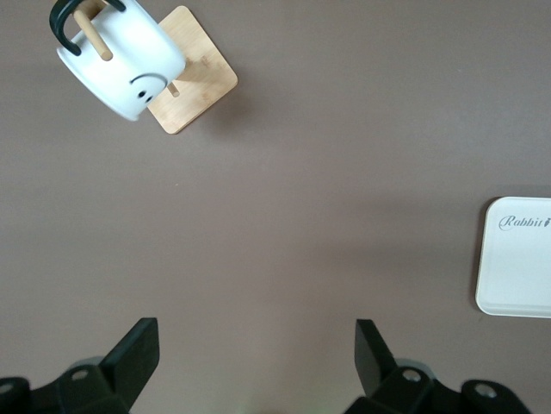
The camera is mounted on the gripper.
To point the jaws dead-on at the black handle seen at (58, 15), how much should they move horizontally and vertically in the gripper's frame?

Left: 17.5 centimetres / up: 21.5 centimetres.

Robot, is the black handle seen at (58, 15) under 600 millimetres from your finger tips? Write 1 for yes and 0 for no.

1

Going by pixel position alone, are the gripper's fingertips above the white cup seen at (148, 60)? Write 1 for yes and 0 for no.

0.

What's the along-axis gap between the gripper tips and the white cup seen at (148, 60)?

About 17.4 centimetres.

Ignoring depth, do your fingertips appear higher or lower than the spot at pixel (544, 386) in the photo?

Higher.

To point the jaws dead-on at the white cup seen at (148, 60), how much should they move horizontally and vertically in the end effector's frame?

Left: 11.6 centimetres / up: 19.3 centimetres.

